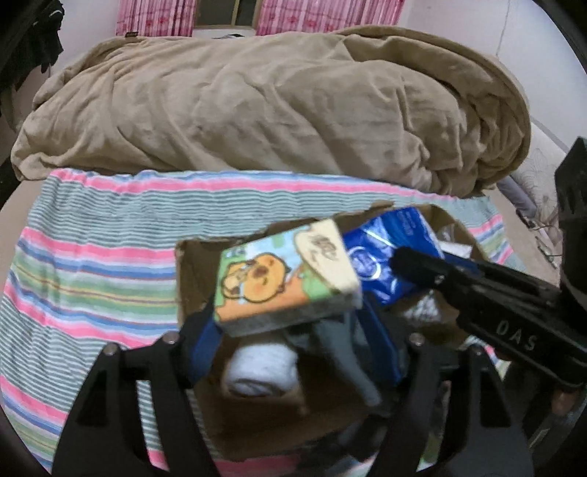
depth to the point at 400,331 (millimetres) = 78
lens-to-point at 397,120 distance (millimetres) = 264
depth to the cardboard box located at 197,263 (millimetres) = 136
